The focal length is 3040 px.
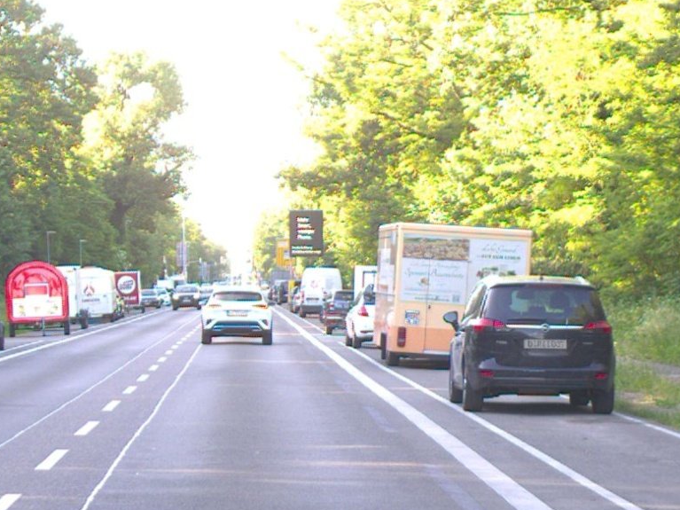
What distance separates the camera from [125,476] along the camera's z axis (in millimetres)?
23831

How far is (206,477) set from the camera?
23.8 m

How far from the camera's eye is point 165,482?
23105 mm

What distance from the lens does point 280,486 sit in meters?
22.6

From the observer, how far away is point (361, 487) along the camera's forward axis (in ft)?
74.5

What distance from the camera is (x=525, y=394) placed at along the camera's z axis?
37359 millimetres
